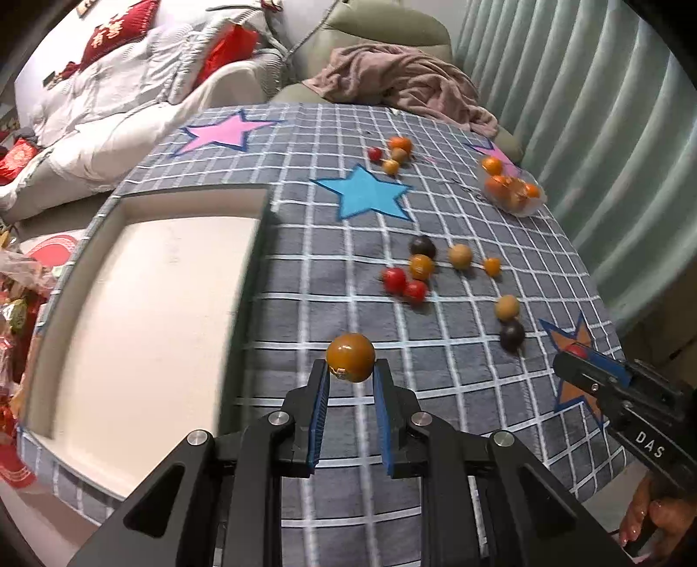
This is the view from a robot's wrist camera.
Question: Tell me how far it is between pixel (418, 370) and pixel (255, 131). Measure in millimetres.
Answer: 474 mm

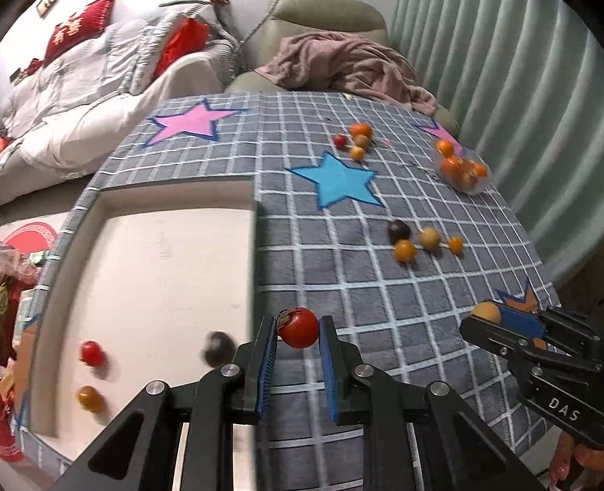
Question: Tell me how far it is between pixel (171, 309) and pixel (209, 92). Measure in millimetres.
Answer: 893 mm

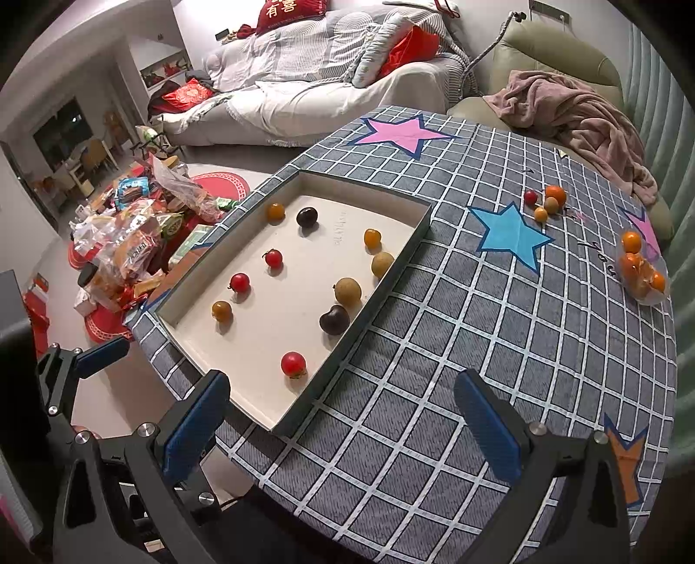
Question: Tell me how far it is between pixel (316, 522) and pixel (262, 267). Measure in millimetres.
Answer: 277 mm

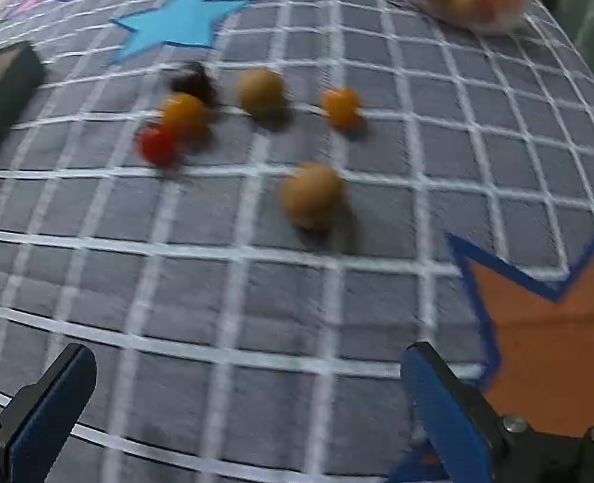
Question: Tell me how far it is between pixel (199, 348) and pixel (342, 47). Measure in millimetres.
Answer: 199 mm

